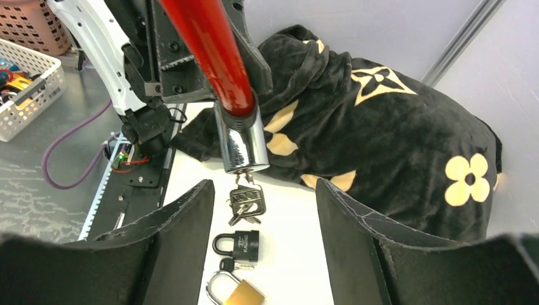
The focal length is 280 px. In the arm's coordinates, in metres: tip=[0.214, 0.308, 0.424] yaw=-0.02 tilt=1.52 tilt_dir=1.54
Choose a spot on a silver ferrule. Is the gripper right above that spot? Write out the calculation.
Silver ferrule: pixel (244, 152)
Going straight down, the gripper lands at: (230, 299)
Gap right in the picture ≈ -0.013 m (measured in the arm's xy plane; from this camera angle, the point appears right of the landing spot)
Gap up in the picture ≈ 0.007 m
Picture right, in the arm's axes = (cos(yaw), sin(yaw)) = (cos(-0.02), sin(-0.02)) = (1.000, -0.020)
Picture up, in the arm's axes = (-sin(yaw), cos(yaw)) = (0.020, 1.000)
Move = gap right × picture right + gap up × picture up = -0.013 × (1.000, -0.020) + 0.007 × (0.020, 1.000) = (-0.013, 0.007) m
New position = tip + move = (0.214, 0.308) + (-0.013, 0.007) = (0.201, 0.315) m
Distance to move = √((-0.013)² + 0.007²) = 0.015 m
Lined up (within 0.02 m)? 0.015 < 0.02, so yes
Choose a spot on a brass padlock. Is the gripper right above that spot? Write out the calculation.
Brass padlock: pixel (248, 291)
Going straight down, the gripper lands at: (230, 299)
Gap right in the picture ≈ 0.030 m
Gap up in the picture ≈ 0.011 m
Picture right, in the arm's axes = (cos(yaw), sin(yaw)) = (cos(-0.02), sin(-0.02)) = (1.000, -0.020)
Picture up, in the arm's axes = (-sin(yaw), cos(yaw)) = (0.020, 1.000)
Move = gap right × picture right + gap up × picture up = 0.030 × (1.000, -0.020) + 0.011 × (0.020, 1.000) = (0.030, 0.010) m
New position = tip + move = (0.214, 0.308) + (0.030, 0.010) = (0.244, 0.318) m
Distance to move = √(0.030² + 0.010²) = 0.032 m
Lined up (within 0.02 m)? 0.032 ≥ 0.02, so no
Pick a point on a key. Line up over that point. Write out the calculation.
Key: pixel (229, 265)
Going straight down, the gripper lands at: (230, 299)
Gap right in the picture ≈ -0.007 m
Gap up in the picture ≈ 0.057 m
Picture right, in the arm's axes = (cos(yaw), sin(yaw)) = (cos(-0.02), sin(-0.02)) = (1.000, -0.020)
Picture up, in the arm's axes = (-sin(yaw), cos(yaw)) = (0.020, 1.000)
Move = gap right × picture right + gap up × picture up = -0.007 × (1.000, -0.020) + 0.057 × (0.020, 1.000) = (-0.006, 0.057) m
New position = tip + move = (0.214, 0.308) + (-0.006, 0.057) = (0.208, 0.365) m
Distance to move = √((-0.006)² + 0.057²) = 0.057 m
Already lined up (within 0.02 m)? 0.057 ≥ 0.02, so no
